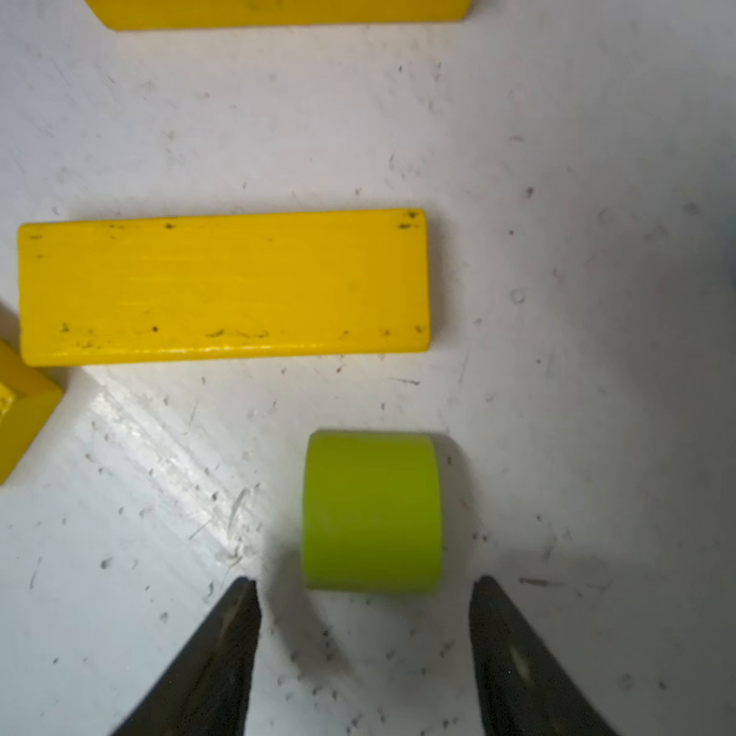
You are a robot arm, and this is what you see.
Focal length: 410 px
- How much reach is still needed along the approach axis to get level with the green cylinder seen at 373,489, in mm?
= 6
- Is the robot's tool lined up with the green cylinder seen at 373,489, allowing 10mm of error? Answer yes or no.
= No.
